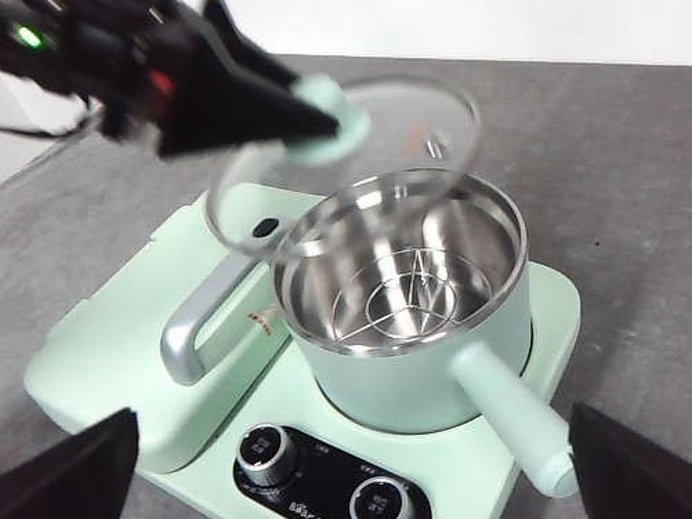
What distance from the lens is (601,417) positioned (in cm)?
11.1

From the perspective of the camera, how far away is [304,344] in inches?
14.51

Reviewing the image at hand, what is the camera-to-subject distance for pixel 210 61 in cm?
29.9

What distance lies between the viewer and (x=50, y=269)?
71.1 cm

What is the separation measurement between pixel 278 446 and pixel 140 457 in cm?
9.1

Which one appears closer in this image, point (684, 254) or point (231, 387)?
point (231, 387)

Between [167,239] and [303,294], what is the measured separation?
0.190 meters

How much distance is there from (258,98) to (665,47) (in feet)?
1.812

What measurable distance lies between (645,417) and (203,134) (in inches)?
12.92

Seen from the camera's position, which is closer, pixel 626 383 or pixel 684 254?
pixel 626 383

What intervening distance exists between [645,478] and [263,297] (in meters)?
0.370

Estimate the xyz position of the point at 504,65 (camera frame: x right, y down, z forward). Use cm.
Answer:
(19.6, -23.9, 77.4)

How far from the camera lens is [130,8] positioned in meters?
0.289

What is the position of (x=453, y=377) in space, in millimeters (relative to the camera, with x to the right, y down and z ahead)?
(59, 65, 338)

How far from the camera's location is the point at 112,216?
2.492 ft

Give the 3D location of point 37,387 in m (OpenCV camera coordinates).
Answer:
(-0.221, 0.092, 0.449)

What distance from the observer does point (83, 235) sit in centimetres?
74.4

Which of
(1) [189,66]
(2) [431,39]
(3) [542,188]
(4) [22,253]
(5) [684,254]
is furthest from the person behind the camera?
(2) [431,39]

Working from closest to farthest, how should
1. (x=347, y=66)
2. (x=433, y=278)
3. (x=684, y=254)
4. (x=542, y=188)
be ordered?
(x=433, y=278) → (x=684, y=254) → (x=542, y=188) → (x=347, y=66)

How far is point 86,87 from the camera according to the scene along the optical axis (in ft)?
0.981

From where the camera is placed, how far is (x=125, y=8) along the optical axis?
11.34 inches

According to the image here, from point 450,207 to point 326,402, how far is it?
153 mm
